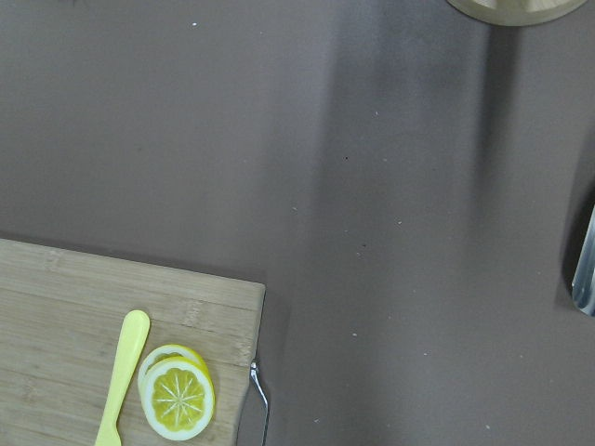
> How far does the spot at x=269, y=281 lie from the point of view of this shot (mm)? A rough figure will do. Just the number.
351
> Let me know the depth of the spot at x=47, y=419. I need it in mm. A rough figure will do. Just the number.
363
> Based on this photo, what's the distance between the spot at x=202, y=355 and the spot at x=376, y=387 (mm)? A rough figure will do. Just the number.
139
